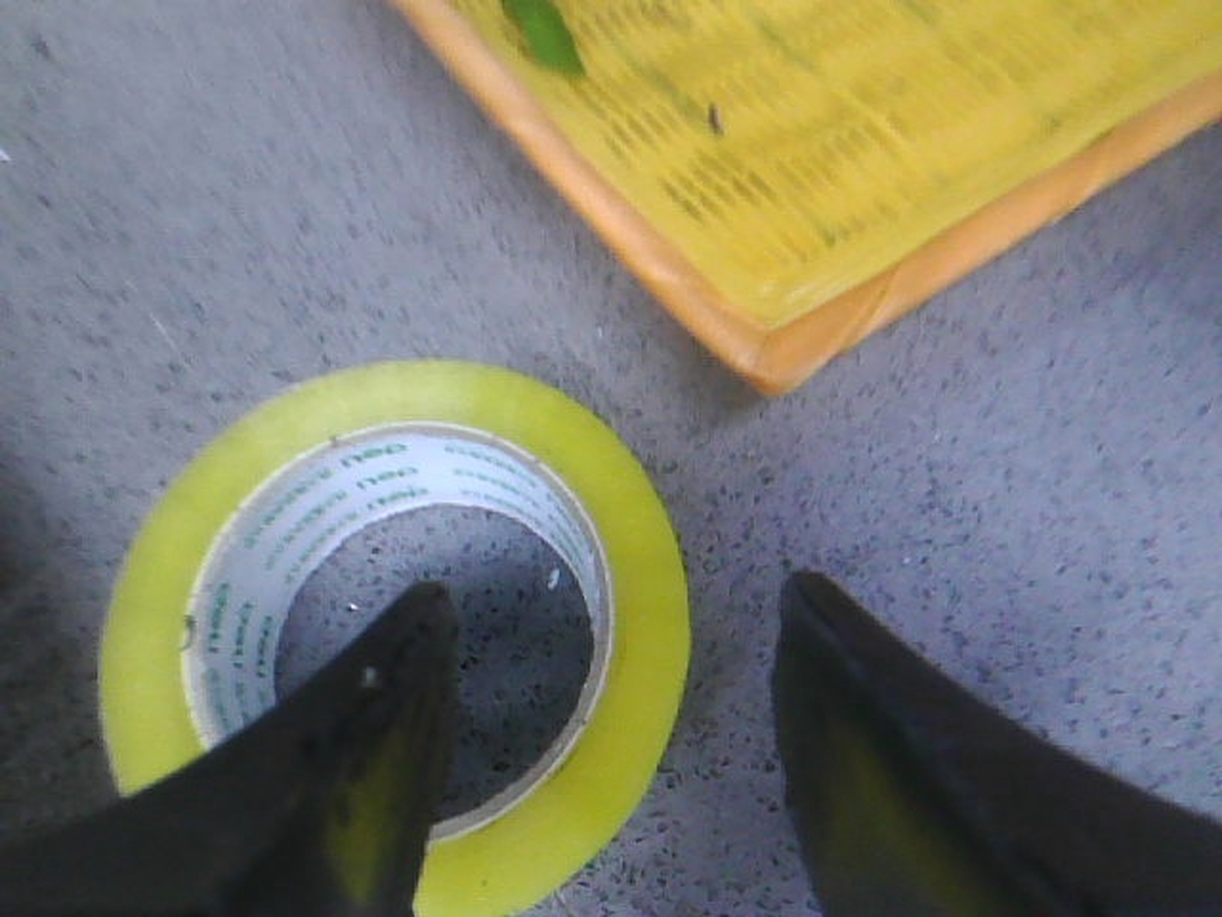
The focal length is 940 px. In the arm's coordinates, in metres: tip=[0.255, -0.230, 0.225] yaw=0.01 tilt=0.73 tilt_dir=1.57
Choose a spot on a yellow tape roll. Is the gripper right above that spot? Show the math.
Yellow tape roll: pixel (371, 444)
Going straight down, the gripper lands at: (591, 725)
Gap right in the image ≈ -0.048 m
Gap up in the image ≈ 0.056 m
Image right, in the arm's axes = (cos(yaw), sin(yaw)) = (cos(0.01), sin(0.01)) = (1.000, 0.010)
Image up, in the arm's axes = (-sin(yaw), cos(yaw)) = (-0.010, 1.000)
Move = gap right · image right + gap up · image up = -0.048 · (1.000, 0.010) + 0.056 · (-0.010, 1.000) = (-0.049, 0.056) m
Target = tip + move = (0.255, -0.230) + (-0.049, 0.056) = (0.206, -0.174) m
Length of the move = √((-0.049)² + 0.056²) = 0.074 m
Lined up (within 0.02 m)? 0.074 ≥ 0.02, so no
